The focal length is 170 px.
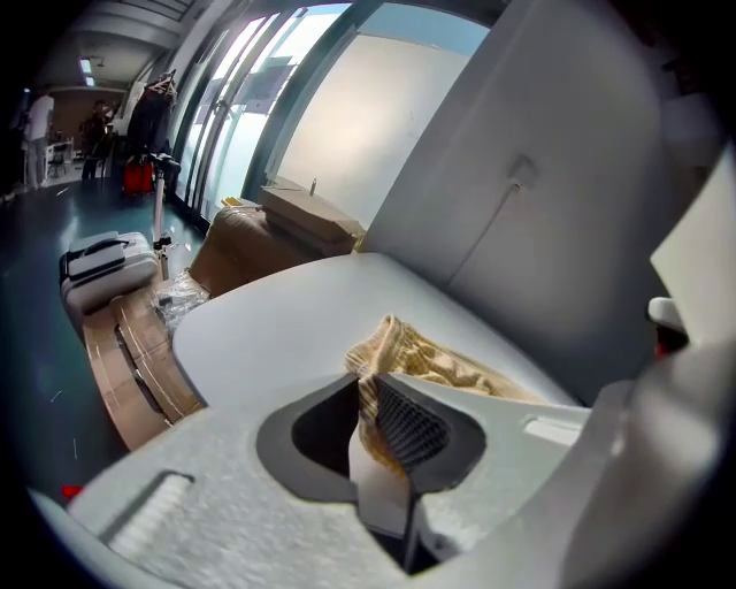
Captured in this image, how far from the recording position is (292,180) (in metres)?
0.900

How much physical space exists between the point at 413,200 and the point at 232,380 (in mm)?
621

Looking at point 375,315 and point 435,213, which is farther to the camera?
point 435,213

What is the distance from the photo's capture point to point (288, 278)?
21.4cm

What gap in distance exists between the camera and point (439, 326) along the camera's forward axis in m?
0.341

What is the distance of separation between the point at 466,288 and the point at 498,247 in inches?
7.26

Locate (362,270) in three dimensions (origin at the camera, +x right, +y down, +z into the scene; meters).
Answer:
(-0.011, -0.043, 0.366)

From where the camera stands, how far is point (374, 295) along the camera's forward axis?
0.982 ft

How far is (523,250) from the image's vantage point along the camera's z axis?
48.6cm

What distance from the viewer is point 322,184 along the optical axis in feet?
2.799

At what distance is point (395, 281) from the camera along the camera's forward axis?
0.417 m

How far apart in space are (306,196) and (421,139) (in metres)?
0.422

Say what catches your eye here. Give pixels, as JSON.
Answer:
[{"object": "grey wall", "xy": [553, 138]}, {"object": "pants", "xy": [447, 367]}]

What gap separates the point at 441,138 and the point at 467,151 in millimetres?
98

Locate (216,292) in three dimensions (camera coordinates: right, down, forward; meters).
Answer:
(-0.438, 0.005, 0.410)

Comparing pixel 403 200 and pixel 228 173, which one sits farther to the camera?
pixel 228 173

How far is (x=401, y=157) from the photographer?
69.6cm

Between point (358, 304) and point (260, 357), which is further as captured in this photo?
point (358, 304)
